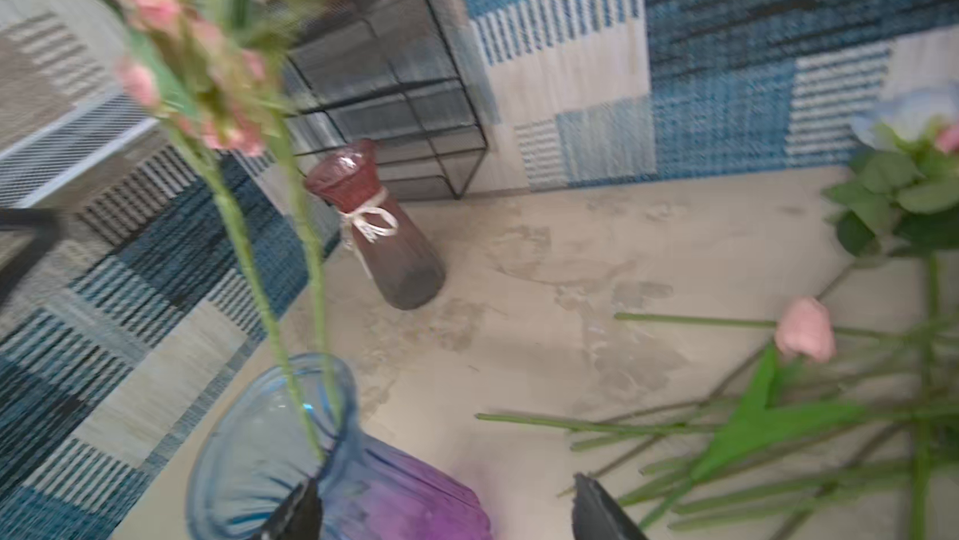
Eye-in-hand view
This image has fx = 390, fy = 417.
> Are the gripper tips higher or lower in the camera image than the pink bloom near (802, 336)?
lower
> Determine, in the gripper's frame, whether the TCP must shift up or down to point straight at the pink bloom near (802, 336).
down
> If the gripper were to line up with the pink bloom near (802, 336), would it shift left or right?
right
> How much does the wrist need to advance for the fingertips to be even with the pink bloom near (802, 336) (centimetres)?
17.5 centimetres
